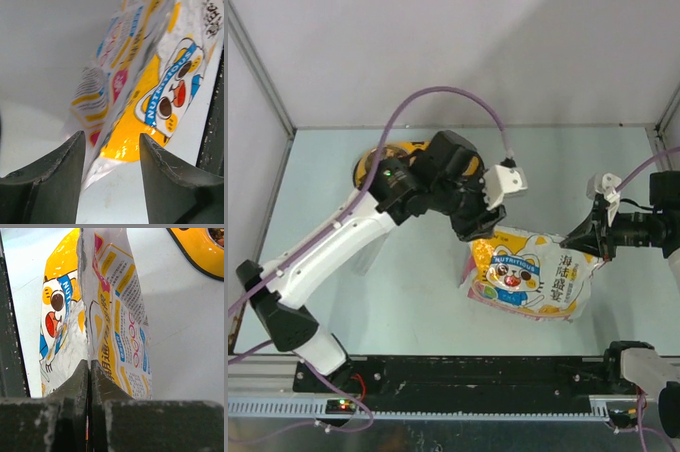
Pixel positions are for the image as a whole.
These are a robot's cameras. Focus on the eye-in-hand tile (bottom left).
Ignoring sideways offset, the yellow feeder at pixel (218, 261) is ahead of the fingertips along the approach axis by 32 cm.
Right now, the foil at pixel (100, 307) is 6 cm from the gripper tips.
In the left-right direction, the yellow feeder at pixel (218, 261) is displaced from the claw by 28 cm to the right.
